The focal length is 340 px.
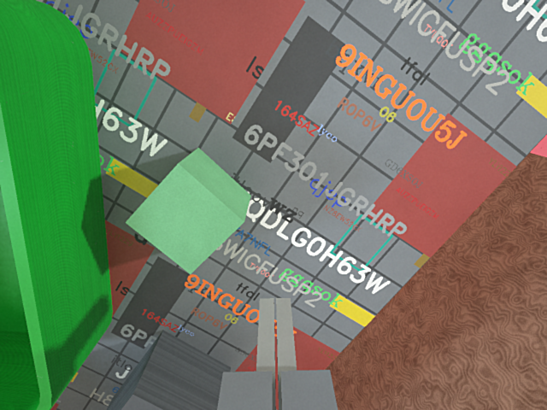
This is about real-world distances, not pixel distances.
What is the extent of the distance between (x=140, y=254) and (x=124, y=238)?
0.015m

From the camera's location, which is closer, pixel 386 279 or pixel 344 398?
pixel 386 279

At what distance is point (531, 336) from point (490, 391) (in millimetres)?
80

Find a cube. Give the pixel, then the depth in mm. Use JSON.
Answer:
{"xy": [191, 211], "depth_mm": 168}

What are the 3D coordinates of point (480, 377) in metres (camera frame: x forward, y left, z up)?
(0.407, -0.252, -0.209)

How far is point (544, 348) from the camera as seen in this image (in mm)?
364

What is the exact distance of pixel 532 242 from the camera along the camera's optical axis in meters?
0.446

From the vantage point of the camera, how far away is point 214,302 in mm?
238

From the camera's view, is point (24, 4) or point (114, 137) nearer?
point (24, 4)

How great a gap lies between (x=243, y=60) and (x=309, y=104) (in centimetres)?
4.4

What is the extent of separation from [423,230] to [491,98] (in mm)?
85

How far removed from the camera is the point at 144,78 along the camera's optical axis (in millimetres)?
188

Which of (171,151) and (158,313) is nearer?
(171,151)

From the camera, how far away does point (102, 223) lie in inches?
8.48

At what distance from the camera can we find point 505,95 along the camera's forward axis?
0.616ft

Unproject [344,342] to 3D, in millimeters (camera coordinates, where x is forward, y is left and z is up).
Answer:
(248, -52, -101)

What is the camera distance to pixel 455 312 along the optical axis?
49.1 centimetres

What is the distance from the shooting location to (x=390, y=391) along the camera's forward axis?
515 mm
